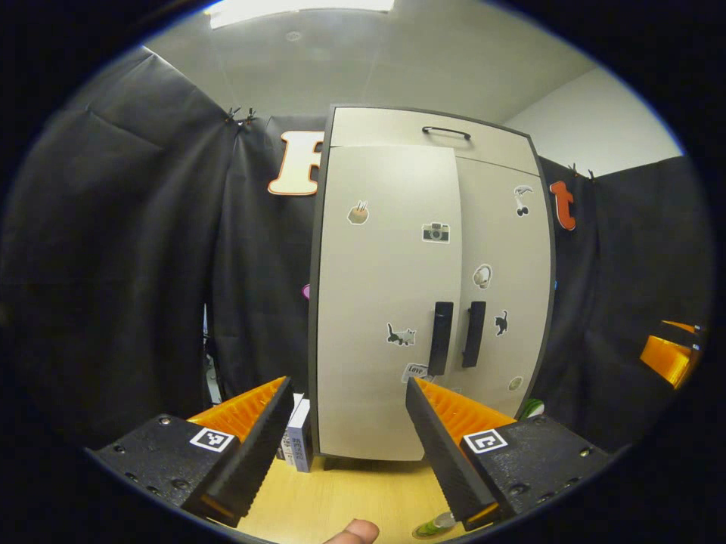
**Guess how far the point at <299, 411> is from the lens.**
51.6 centimeters

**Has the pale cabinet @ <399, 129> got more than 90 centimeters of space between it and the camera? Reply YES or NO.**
NO

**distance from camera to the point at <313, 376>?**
41.6 centimeters

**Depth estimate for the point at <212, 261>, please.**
72.2 centimeters

